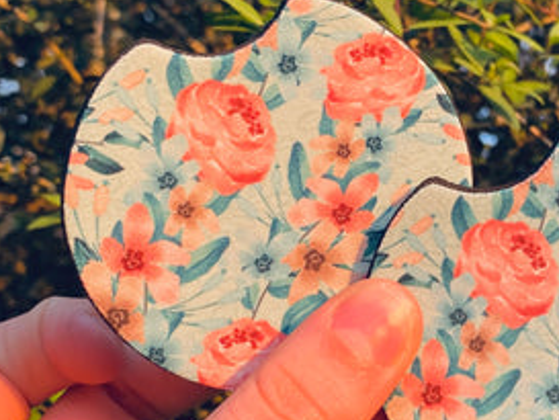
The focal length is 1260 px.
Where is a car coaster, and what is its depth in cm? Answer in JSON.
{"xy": [248, 181], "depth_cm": 21.5}
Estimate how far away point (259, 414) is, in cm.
18.1
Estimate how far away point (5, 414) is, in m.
0.242
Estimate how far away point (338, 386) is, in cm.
18.5
